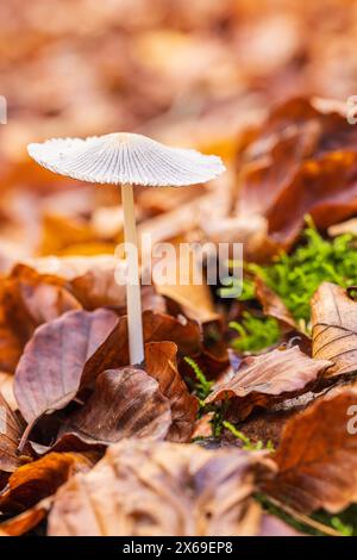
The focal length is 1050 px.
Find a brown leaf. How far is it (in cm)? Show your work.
Pixel: (161, 492)
Endpoints: (54, 504), (268, 473)
Span in the image = √((268 − 54)² + (504 − 473)²) = 216 px
Real span ≈ 5.0 cm
Depth = focal length × real span / span in the image = 1050 × 5.0 / 216 = 24.3 cm
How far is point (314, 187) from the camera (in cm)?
38.7
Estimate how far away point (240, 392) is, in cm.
27.3
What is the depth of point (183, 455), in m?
0.248
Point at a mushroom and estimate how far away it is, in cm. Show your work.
Pixel: (127, 173)
Endpoints: (116, 135), (142, 361)
Span in the image = √((142 − 116)² + (361 − 135)²) = 227 px
Real span ≈ 6.2 cm
Depth = focal length × real span / span in the image = 1050 × 6.2 / 227 = 28.7 cm
